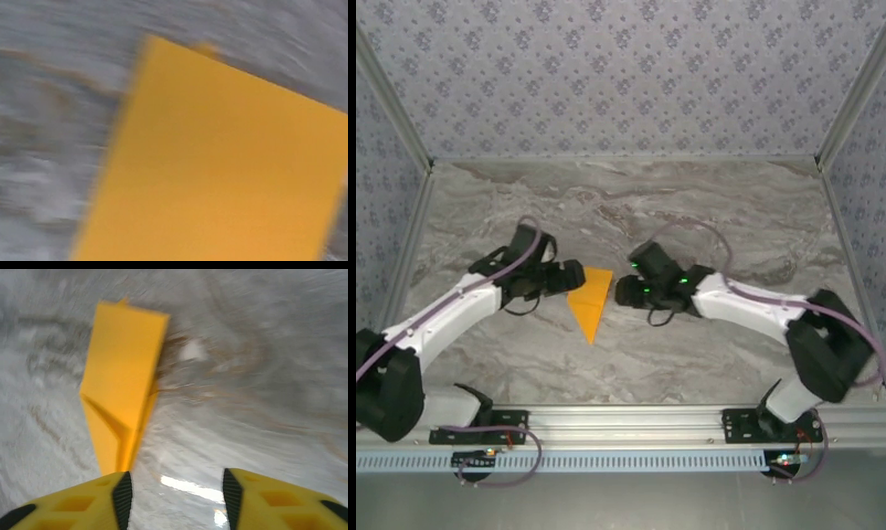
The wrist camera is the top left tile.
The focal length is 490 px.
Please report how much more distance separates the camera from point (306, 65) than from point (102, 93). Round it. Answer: 4 cm
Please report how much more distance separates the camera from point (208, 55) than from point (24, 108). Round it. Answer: 3 cm
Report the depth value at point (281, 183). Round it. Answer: 19 cm
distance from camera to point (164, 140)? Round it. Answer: 19 cm
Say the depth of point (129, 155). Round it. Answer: 19 cm
